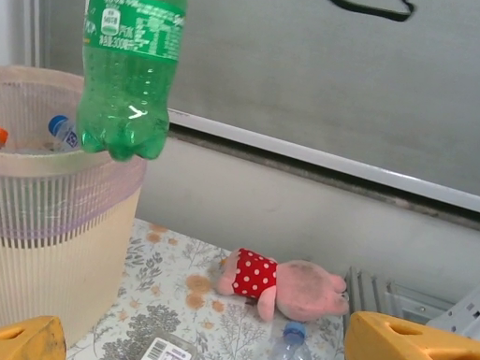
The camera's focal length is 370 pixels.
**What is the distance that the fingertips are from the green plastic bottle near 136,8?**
18.4 cm

